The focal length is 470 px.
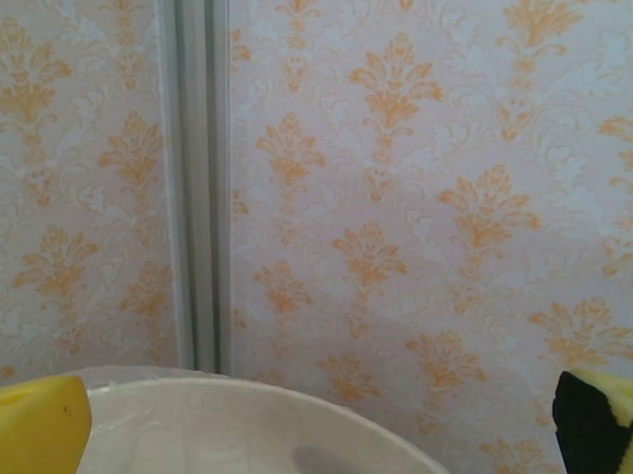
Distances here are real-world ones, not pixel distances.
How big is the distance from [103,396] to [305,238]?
0.198 metres

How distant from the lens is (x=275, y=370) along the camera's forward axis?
45.3 cm

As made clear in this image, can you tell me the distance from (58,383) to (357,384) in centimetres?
34.0

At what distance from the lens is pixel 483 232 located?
29.3 centimetres

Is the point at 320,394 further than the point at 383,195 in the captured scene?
Yes

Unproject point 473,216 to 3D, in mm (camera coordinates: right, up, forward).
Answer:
(97, 13, 292)

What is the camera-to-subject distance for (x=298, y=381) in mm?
442

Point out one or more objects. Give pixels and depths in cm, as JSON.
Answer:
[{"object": "bin", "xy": [234, 395], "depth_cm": 21.6}, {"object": "wall", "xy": [414, 174], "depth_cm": 30.2}]

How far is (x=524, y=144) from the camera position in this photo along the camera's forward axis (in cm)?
26.0

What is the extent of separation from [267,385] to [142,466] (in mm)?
76

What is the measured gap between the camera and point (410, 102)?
28.5 cm

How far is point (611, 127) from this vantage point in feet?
0.770

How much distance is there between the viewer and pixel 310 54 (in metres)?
0.305

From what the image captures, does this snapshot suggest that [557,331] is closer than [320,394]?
Yes

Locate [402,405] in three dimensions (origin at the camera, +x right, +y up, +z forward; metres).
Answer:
(0.069, -0.135, 0.383)

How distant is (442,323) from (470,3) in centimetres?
20.5

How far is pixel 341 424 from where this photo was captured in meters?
0.206

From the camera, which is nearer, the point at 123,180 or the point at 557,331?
the point at 557,331
